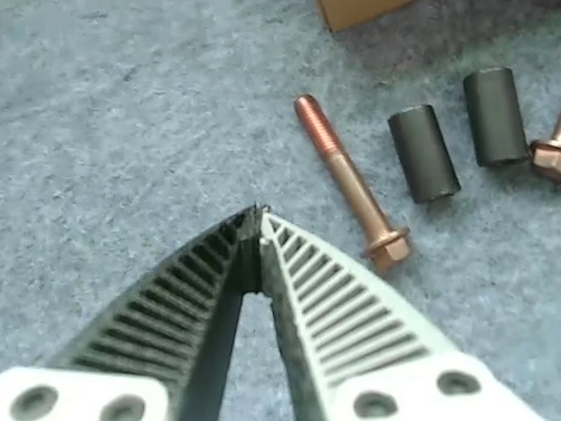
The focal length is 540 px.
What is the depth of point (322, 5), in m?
0.195
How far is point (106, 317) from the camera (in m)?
0.090
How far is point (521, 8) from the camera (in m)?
0.210
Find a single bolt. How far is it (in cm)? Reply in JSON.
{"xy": [346, 181], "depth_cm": 20.3}
